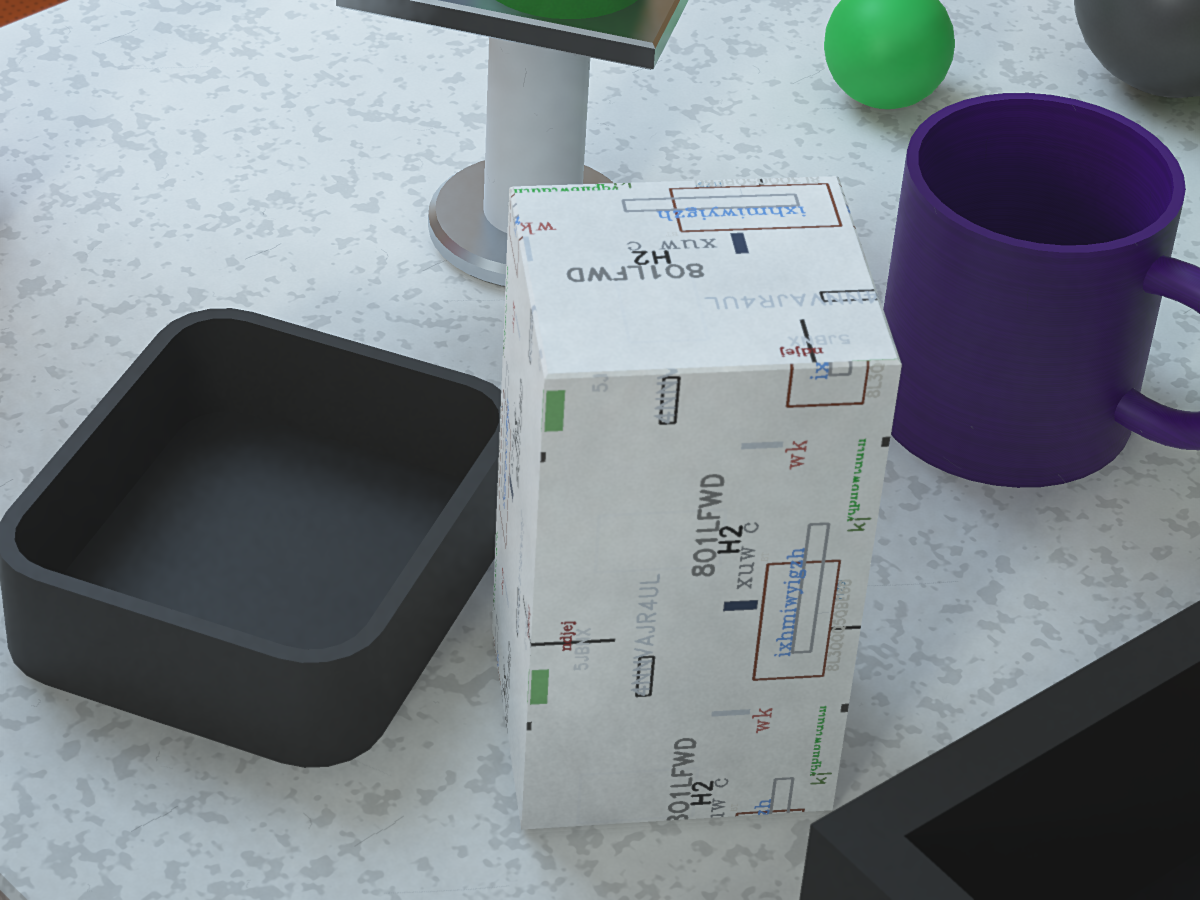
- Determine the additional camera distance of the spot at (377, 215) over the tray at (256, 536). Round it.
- Roughly 0.11 meters farther from the camera.
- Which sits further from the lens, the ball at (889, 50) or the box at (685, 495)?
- The ball lies farther out.
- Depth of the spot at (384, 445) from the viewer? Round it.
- 0.73 meters or so.
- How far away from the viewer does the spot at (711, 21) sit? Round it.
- Looks like 0.91 meters.
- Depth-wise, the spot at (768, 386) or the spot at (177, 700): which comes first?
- It's the spot at (768, 386).
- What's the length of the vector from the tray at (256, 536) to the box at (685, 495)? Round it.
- It's about 0.16 meters.
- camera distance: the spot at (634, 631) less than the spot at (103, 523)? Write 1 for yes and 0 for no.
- 1
